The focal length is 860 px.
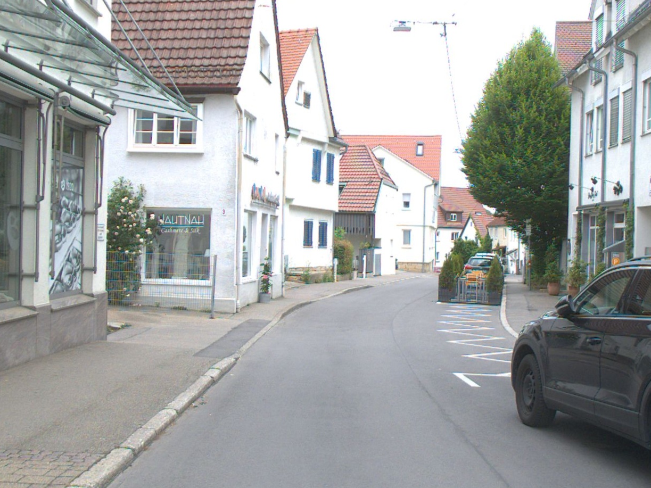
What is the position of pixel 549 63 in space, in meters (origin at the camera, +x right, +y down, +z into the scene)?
(9.27, -7.14, 35.60)

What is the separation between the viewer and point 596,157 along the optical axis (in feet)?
97.0

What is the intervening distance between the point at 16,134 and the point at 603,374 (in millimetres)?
7497

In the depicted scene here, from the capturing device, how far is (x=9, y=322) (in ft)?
32.1

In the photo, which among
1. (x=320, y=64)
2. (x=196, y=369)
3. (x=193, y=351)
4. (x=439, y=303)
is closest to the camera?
(x=196, y=369)

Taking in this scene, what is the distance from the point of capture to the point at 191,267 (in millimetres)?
23074

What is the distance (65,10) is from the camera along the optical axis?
755cm

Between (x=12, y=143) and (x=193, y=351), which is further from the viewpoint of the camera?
(x=193, y=351)

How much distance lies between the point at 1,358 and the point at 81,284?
3395mm

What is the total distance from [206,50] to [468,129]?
1976 cm

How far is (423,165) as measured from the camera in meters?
78.4

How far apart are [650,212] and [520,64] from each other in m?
12.7

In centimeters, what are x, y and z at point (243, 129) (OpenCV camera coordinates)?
(-192, -256, 2008)

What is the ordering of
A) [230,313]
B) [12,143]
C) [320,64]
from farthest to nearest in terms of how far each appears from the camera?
1. [320,64]
2. [230,313]
3. [12,143]

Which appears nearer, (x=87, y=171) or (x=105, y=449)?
(x=105, y=449)

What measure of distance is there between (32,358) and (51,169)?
2320 mm

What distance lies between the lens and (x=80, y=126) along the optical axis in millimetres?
12730

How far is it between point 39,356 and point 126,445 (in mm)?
4485

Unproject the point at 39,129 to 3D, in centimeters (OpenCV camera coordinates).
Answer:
(-354, -135, 1062)

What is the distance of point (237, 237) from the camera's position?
19.9 meters

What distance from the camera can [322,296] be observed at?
2909 cm

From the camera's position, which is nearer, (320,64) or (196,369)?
(196,369)

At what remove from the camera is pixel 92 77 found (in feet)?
34.0
